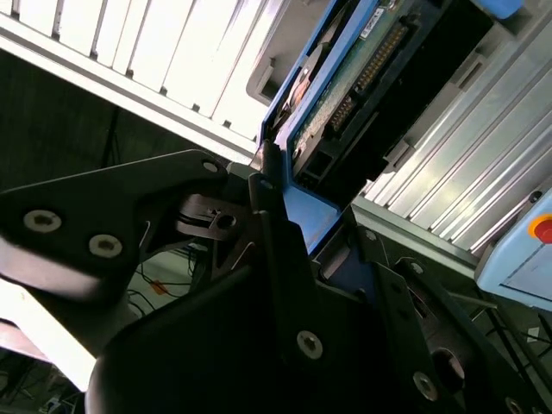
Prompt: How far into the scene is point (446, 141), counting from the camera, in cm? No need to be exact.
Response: Point (446, 141) sits about 41 cm away.

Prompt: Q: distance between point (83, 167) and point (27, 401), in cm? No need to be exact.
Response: I get 156 cm.

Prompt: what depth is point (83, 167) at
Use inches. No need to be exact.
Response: 52 in.

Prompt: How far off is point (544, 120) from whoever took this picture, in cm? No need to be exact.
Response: Estimated at 40 cm.

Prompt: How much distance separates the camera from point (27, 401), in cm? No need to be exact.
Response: The depth is 194 cm.

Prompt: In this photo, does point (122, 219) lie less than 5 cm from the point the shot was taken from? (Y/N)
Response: N

